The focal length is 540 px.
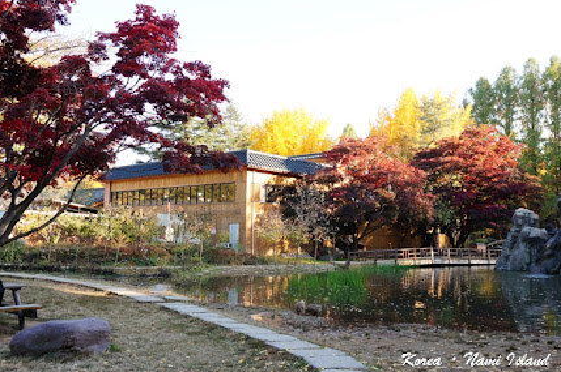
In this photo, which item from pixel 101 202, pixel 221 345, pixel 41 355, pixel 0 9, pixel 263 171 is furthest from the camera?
pixel 101 202

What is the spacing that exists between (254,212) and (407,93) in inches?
694

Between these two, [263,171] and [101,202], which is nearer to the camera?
[263,171]

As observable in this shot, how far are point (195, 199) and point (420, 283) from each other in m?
14.9

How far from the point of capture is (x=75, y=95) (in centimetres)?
777

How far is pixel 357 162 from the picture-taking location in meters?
26.0

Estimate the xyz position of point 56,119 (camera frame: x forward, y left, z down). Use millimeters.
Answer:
(8265, 3442, -1026)

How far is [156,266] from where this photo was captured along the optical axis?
16.3m

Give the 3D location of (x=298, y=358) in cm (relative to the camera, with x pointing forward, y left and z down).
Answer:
(513, -17, 163)

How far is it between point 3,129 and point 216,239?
60.9ft

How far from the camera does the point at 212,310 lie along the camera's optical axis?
28.5 ft

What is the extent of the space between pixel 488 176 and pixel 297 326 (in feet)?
81.2

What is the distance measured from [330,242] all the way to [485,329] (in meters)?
18.3

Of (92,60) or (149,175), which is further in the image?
(149,175)

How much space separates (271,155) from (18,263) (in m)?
14.2

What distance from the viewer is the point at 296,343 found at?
5825 mm

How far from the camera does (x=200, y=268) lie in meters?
17.1

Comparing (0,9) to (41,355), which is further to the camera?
(0,9)

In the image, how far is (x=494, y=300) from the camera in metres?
12.5

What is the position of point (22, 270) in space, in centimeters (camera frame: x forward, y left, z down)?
(1513, 725, 239)

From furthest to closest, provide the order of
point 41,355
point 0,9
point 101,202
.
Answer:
point 101,202, point 0,9, point 41,355

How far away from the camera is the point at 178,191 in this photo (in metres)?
29.5

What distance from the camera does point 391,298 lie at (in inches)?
494
